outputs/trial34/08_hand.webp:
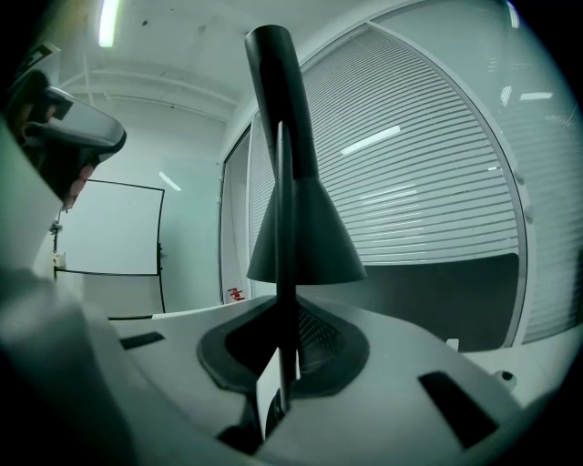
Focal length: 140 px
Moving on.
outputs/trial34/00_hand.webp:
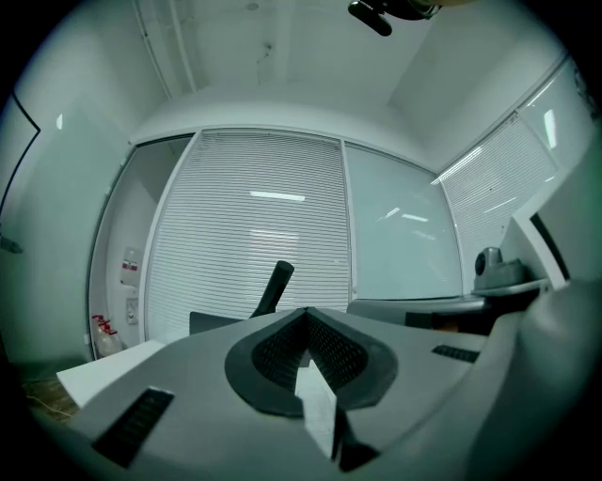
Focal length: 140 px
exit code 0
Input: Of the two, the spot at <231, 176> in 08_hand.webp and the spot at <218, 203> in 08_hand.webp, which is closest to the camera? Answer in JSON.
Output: {"result": "spot at <218, 203> in 08_hand.webp"}
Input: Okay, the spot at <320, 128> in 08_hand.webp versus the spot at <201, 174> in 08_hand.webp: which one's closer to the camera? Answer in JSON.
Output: {"result": "spot at <320, 128> in 08_hand.webp"}
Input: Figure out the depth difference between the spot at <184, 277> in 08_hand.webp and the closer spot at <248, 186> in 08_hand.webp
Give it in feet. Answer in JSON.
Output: {"result_ft": 1.0}
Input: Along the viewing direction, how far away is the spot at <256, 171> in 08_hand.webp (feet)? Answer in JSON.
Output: {"result_ft": 3.1}
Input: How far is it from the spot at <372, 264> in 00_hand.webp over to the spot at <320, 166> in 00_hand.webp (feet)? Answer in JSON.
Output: {"result_ft": 2.5}
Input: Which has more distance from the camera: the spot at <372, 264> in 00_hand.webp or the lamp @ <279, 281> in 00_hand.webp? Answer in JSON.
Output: {"result": "spot at <372, 264> in 00_hand.webp"}
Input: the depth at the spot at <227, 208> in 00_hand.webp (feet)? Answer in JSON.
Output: {"result_ft": 2.5}
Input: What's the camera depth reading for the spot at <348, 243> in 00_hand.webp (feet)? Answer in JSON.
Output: {"result_ft": 2.7}
